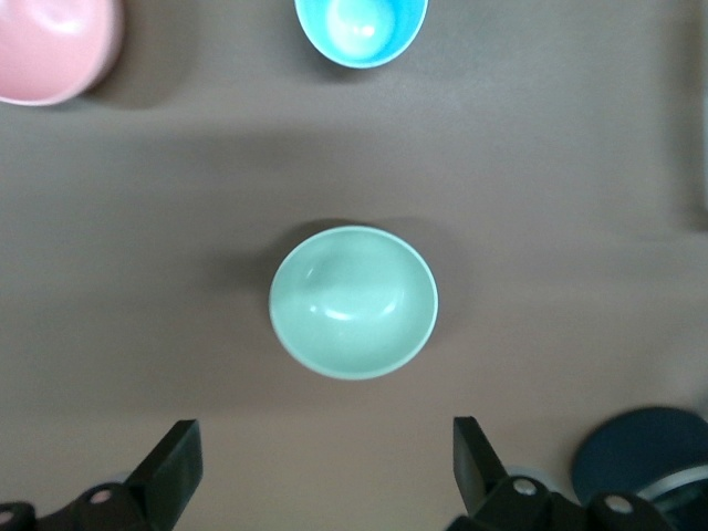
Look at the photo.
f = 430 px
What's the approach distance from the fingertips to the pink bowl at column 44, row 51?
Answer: Looking down the gripper's axis, the fingertips are behind the pink bowl at column 44, row 51 by 179 millimetres.
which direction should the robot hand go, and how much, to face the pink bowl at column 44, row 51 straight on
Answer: To aim the arm at the pink bowl at column 44, row 51, jog it 220 millimetres left and 202 millimetres up.
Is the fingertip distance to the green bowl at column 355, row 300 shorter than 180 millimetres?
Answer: no
